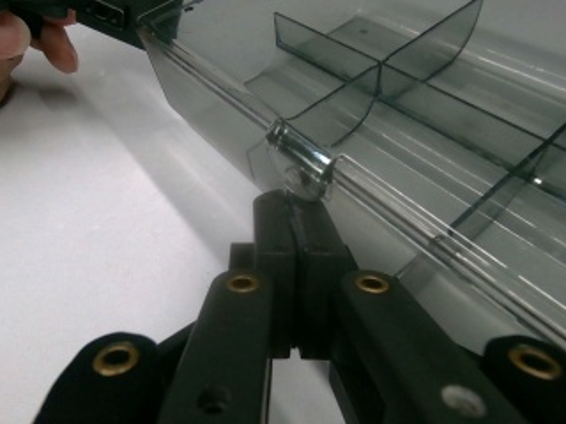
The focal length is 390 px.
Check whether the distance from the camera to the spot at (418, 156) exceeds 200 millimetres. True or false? false
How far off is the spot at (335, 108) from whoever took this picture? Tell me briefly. 142 millimetres from the camera.
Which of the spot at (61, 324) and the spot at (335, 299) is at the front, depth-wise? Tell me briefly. Closer: the spot at (335, 299)
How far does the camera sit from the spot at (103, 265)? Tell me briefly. Approximately 130 millimetres.
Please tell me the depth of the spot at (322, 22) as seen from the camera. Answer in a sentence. The camera is 191 millimetres from the spot at (322, 22).
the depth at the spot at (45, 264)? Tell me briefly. About 133 millimetres.
